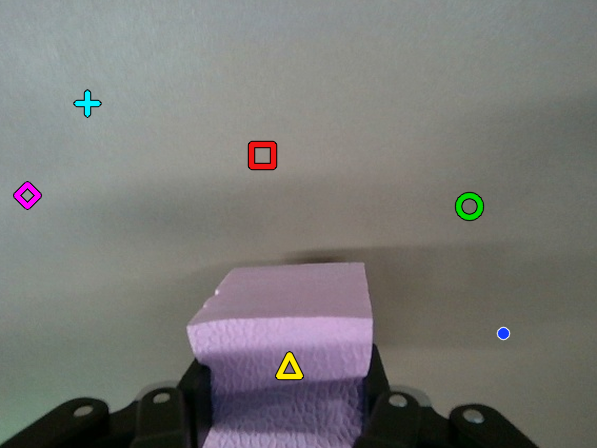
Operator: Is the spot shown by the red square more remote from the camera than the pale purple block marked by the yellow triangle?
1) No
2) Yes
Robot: 2
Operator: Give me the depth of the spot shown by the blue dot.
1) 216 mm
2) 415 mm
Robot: 1
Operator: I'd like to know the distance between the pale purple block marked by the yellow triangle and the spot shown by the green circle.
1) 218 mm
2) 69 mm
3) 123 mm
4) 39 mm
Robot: 3
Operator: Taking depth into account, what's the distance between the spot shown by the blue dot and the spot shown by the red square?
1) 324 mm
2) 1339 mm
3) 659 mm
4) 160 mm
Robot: 4
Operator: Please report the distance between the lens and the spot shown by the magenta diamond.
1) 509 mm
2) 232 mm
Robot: 2
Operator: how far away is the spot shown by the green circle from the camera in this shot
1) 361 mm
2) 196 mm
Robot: 2
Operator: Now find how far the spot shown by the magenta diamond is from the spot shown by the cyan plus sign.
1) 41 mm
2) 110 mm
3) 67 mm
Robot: 3
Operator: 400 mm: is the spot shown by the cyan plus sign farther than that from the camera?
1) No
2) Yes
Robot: 1
